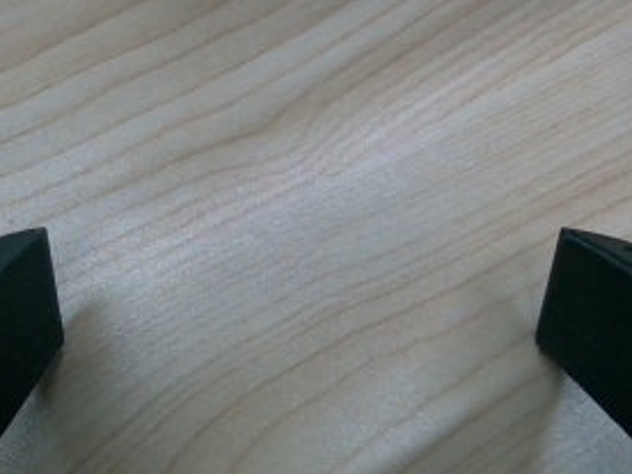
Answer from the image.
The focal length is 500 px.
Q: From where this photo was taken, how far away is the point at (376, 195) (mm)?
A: about 140 mm
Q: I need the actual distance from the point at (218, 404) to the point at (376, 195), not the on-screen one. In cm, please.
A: about 6.9 cm
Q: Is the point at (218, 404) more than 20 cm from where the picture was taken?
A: no
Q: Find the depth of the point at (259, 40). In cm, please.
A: about 14.7 cm
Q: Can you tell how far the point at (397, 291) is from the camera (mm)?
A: about 131 mm
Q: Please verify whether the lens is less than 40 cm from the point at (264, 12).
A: yes
